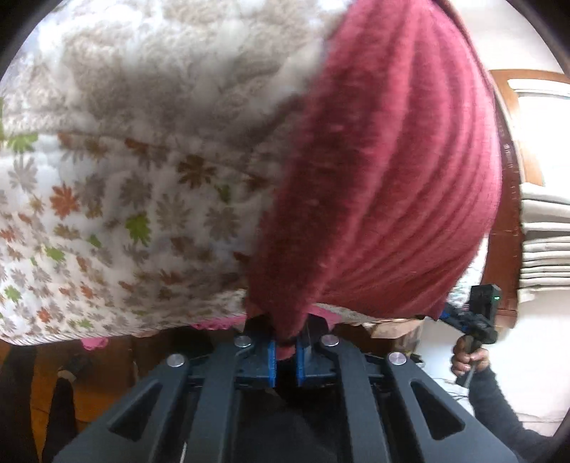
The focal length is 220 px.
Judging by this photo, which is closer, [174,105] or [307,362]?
[174,105]

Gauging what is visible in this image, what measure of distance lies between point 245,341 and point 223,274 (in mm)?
31

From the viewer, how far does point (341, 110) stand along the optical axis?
51mm

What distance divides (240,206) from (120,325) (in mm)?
105

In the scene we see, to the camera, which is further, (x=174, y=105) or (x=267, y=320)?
(x=267, y=320)

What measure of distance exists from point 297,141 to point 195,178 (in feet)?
0.115

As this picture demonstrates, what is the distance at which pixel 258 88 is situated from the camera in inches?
1.94

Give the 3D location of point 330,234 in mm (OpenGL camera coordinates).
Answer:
(14, 2, -65)

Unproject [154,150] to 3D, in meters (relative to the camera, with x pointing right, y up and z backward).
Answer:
(-0.039, 0.028, -0.054)

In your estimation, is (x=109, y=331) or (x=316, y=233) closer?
(x=316, y=233)

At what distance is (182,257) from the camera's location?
0.082 meters

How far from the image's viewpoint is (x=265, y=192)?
76mm

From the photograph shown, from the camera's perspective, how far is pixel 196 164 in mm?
63

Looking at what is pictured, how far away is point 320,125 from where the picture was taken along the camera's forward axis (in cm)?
5.6

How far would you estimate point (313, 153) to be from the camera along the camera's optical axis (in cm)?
6.1

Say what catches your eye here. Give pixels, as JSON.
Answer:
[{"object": "dark red ribbed knit garment", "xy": [385, 178]}]

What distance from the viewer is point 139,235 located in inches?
2.69

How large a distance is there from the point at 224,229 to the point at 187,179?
0.078ft
